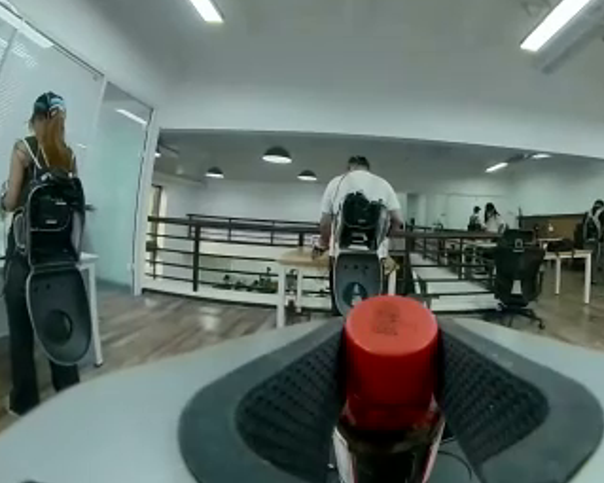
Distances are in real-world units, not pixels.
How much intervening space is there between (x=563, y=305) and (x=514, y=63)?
359.7cm

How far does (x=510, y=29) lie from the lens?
226.9 centimetres

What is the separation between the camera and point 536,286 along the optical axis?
2.315 metres

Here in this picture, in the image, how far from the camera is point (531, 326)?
2.444 meters

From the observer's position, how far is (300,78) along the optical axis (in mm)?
3340

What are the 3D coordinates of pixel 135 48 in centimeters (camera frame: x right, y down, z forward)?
(-208.2, -208.3, 280.0)

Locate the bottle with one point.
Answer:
(390, 404)

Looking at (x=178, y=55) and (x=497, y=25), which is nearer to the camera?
(x=497, y=25)

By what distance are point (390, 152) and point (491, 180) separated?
6.869 ft

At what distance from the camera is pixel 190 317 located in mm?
3116

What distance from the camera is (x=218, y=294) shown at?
12.587ft

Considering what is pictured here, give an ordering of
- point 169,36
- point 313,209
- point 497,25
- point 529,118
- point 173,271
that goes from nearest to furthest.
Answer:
point 497,25, point 529,118, point 169,36, point 173,271, point 313,209

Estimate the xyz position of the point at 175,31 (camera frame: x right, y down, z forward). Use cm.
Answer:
(-187.7, -266.2, 321.8)

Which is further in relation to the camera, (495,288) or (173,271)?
(173,271)

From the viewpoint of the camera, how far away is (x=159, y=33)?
3024 millimetres

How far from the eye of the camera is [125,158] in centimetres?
334.4

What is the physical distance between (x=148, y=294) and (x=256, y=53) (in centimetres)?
345.0

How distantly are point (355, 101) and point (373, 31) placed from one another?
109.0 centimetres
